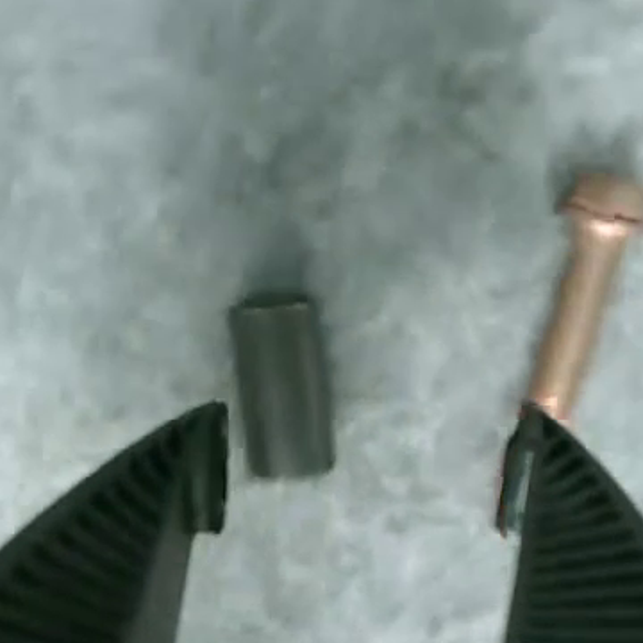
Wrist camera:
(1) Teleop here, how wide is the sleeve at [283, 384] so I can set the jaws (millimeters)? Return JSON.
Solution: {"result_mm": 18}
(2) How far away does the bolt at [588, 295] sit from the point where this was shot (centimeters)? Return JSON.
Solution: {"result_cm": 15}
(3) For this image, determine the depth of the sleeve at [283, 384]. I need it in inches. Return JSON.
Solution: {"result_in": 6}
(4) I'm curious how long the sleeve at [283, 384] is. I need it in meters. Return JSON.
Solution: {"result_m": 0.04}
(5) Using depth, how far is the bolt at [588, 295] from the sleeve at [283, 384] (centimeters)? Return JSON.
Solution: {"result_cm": 6}
